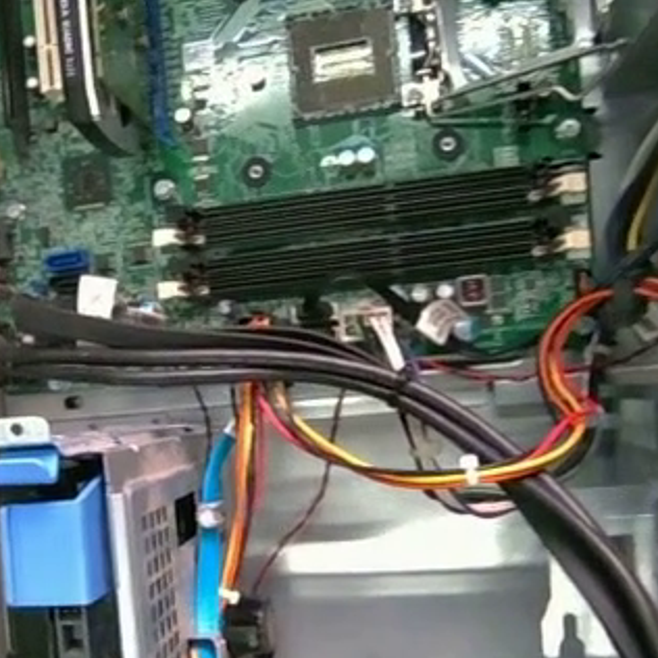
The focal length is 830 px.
Input: Give me the width of the square metal processor socket at column 340, row 51, please. I need it in centimetres.
Output: That'd be about 3.9cm.
